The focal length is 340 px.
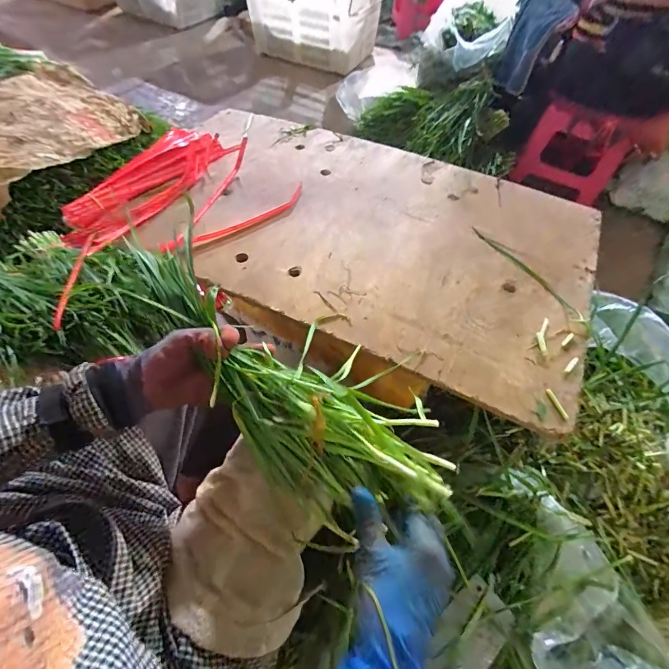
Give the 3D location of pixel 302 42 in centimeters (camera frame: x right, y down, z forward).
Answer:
(-16.6, -153.6, 176.6)

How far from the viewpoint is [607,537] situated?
57.6cm

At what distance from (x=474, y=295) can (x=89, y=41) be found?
2498mm

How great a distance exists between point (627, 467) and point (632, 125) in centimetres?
119.5

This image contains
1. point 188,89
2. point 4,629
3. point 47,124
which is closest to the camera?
point 4,629

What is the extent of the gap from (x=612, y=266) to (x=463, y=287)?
44.81 inches

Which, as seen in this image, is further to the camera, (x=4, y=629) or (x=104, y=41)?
(x=104, y=41)

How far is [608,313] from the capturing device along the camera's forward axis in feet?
2.23

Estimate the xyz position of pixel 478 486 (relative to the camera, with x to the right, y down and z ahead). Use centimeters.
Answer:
(21.9, 23.1, 50.9)

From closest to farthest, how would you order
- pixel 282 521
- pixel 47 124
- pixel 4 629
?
1. pixel 4 629
2. pixel 282 521
3. pixel 47 124

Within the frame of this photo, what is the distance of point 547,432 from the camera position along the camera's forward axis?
42.7cm

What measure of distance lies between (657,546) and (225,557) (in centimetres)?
72.0

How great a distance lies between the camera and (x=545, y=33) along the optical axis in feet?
3.80

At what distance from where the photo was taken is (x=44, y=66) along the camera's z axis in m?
1.17

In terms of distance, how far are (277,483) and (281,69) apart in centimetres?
222.2

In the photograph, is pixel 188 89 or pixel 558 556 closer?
pixel 558 556

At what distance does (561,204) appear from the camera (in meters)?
0.66

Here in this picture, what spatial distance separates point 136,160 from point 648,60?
1.46 metres

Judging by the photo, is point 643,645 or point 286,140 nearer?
point 643,645

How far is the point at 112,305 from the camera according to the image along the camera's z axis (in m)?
0.77

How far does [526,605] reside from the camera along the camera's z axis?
0.45 m

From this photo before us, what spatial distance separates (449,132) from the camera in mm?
1196

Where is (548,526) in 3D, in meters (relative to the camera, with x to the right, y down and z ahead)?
(0.299, 0.269, 0.470)
